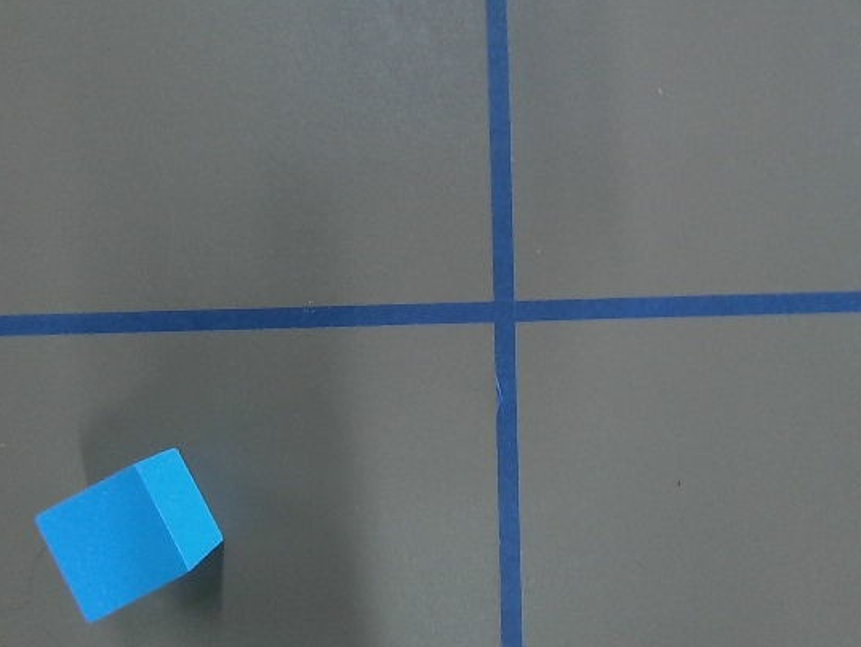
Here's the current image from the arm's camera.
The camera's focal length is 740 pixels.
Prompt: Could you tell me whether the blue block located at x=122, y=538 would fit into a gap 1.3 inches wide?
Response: no

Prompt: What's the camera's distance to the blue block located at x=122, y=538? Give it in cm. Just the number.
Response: 30.2

